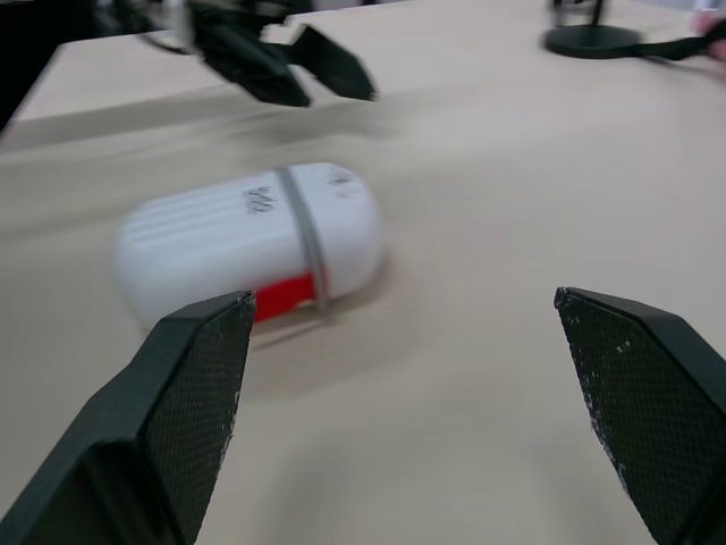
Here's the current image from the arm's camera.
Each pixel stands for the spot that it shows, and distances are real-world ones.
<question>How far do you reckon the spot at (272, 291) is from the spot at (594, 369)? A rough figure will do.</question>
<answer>Close to 11 centimeters.</answer>
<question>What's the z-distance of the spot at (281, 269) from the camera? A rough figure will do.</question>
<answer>The spot at (281, 269) sits about 16 centimeters away.</answer>
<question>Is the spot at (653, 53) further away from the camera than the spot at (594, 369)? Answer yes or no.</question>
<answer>Yes</answer>
